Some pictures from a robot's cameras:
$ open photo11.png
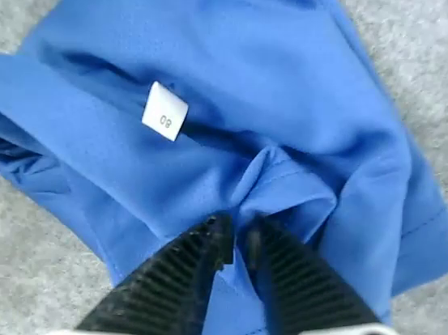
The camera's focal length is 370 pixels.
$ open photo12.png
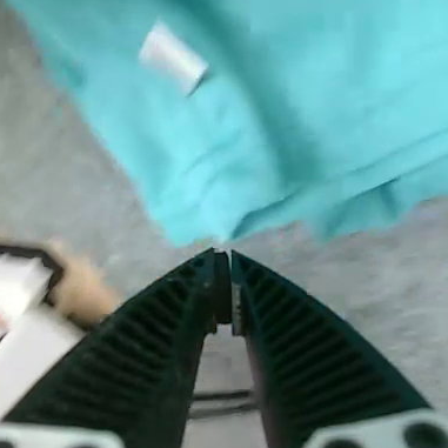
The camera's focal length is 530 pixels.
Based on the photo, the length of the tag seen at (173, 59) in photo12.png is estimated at 0.020 meters.
